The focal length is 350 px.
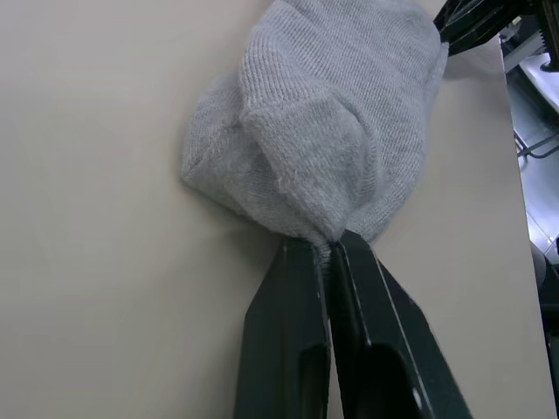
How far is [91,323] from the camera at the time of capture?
3.01 inches

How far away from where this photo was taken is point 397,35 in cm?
15.1

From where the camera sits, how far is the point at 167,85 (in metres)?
0.110

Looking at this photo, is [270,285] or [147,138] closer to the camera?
[270,285]

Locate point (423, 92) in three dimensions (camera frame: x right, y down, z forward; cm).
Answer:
(6.3, -5.1, 14.9)

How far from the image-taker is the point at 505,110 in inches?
8.85

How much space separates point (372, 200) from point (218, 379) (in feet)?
0.209

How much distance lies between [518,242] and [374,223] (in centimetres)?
10.3

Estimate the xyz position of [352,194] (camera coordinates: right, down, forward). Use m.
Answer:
(0.019, -0.004, 0.090)

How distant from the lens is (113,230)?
0.086 metres

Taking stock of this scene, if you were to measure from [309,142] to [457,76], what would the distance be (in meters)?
0.188

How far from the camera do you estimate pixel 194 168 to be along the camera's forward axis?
0.093 metres

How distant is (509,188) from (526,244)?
0.111 feet

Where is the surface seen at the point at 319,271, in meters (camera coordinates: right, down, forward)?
(0.008, 0.012, 0.070)

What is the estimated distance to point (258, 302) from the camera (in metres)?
0.065

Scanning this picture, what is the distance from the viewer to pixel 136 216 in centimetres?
8.9

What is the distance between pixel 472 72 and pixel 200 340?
0.793 ft

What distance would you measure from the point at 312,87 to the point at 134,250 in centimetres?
5.9

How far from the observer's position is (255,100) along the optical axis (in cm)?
7.9
